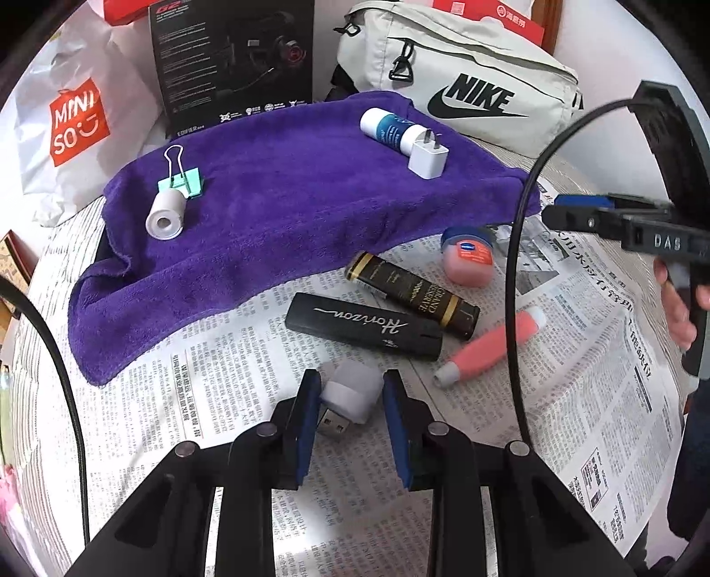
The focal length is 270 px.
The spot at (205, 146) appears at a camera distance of 21.8 centimeters.
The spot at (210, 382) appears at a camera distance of 12.4 centimeters.
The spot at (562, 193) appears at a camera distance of 26.2 centimeters.
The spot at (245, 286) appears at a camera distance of 14.2 centimeters.
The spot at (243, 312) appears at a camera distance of 14.7 centimeters.
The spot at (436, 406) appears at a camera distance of 12.2 centimeters.
